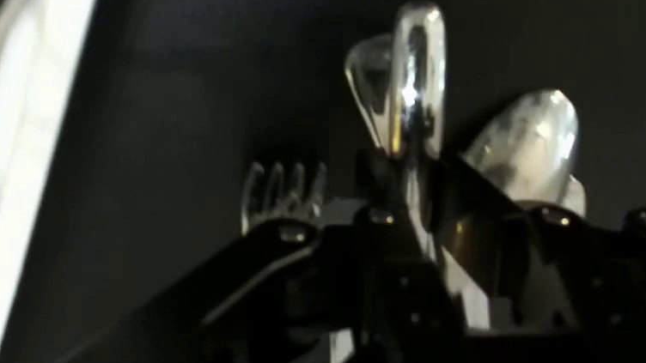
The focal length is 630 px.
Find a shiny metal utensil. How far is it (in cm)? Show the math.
Position in the image: (521, 153)
Opposite edges: (464, 151), (575, 145)
Span in the image = √((575 − 464)² + (151 − 145)²) = 111 px
Real span ≈ 3.5 cm
Depth = focal length × real span ÷ span in the image = 630 × 3.5 ÷ 111 = 19.9 cm
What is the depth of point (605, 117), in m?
0.217
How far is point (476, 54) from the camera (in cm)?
20.0
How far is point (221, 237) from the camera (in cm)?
22.3
